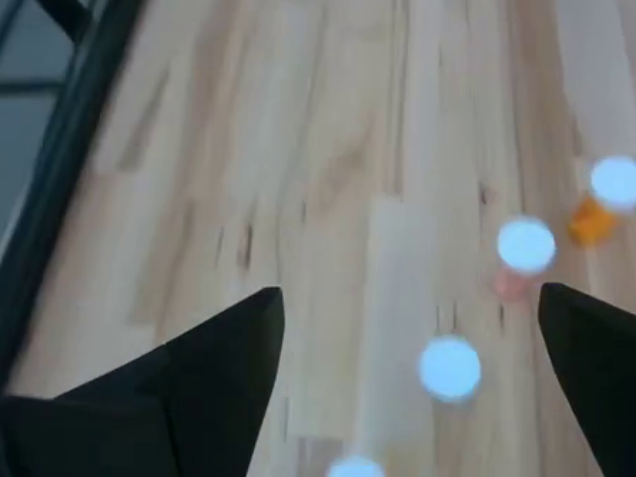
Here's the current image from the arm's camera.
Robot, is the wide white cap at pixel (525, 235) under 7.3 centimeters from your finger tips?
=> nope
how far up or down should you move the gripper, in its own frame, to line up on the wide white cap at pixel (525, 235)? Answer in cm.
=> 2.4 down
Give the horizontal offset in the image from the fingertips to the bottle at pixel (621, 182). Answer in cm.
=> 11.2 to the right
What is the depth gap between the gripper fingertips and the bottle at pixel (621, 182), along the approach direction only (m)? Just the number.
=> 0.119
